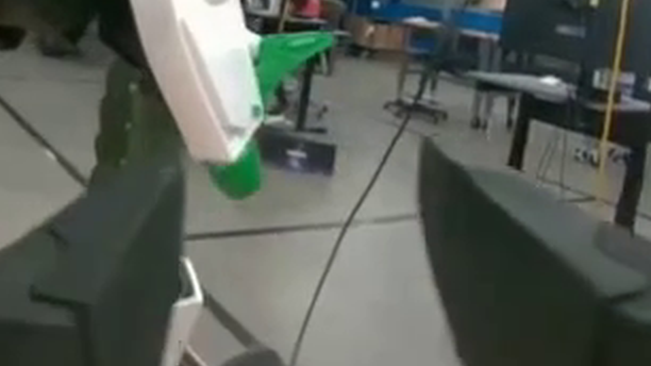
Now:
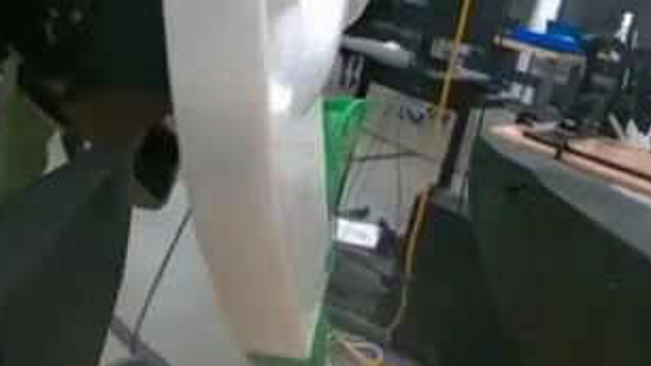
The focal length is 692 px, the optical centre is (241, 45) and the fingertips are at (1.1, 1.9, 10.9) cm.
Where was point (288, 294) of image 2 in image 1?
[210, 116]
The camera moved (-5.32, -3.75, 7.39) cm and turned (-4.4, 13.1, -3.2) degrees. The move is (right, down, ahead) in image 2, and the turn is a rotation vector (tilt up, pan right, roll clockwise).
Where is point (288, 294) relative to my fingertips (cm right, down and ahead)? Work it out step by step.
Match in image 1: (210, 116)
Lens distortion: small
With the camera's turn undone = (210, 116) rotated by (4.4, -13.1, 3.2) degrees = (45, 58)
Shift in x = 45 - 288 = -243 px
Pixels from centre = 45 - 241 = -196 px
Depth = (focal length · move right - pixels from centre · move ahead) / shift = (692 · (-5.32) - (-196) · 7.39) / (-243) = (-3681.44 - (-1448.44)) / (-243) = -2233 / (-243) = 9.2 cm
Right of the camera = (x - centre x) · depth / focal length = (288 - 241) · 9.2 / 692 = 0.6 cm
Down from the camera = (y - centre y) · depth / focal length = (294 - 45) · 9.2 / 692 = 3.3 cm
From the fingertips = (right, down, depth) - fingertips = (0.6, 3.3, 9.2) - (1.1, 1.9, 10.9) = (-0.5, 1.4, -1.7) cm
Would the fingertips close on that exact spot? yes
